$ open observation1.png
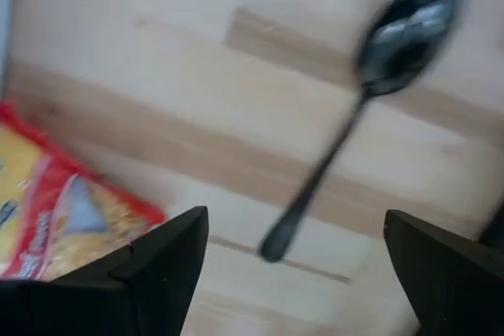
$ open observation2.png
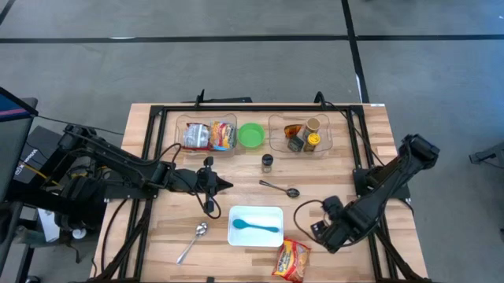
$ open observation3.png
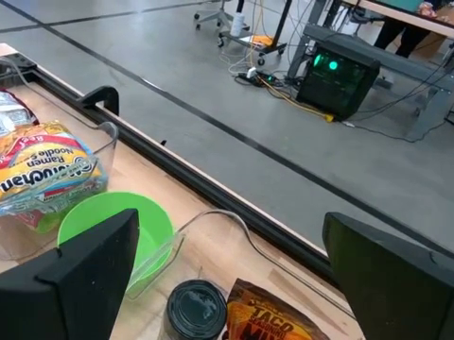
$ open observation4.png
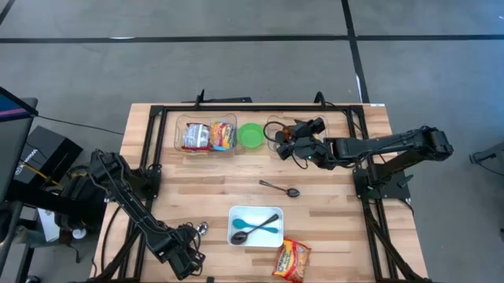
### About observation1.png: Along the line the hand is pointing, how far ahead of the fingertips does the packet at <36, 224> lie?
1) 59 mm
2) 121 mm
1

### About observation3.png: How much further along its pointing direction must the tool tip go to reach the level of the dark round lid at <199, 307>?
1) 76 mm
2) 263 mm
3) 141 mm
1

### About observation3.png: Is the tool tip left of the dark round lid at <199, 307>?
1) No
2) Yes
1

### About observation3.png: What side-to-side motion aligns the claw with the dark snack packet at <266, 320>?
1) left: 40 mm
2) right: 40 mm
2

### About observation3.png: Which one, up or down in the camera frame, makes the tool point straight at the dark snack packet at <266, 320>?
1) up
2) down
2

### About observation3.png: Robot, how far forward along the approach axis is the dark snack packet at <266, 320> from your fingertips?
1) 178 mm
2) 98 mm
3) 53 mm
2

